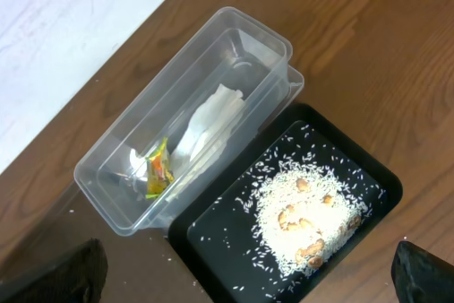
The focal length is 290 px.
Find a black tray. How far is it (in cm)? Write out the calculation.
Position in the image: (215, 219)
Opposite edges: (206, 292), (354, 143)
Span in the image = sqrt((354 - 206)^2 + (292 - 143)^2) = 210 px
Real span: about 28.6 cm
Distance = focal length * real span / span in the image = 290 * 28.6 / 210 = 39.5 cm
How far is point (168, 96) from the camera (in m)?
0.433
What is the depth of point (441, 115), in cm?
39.2
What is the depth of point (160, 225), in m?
0.411
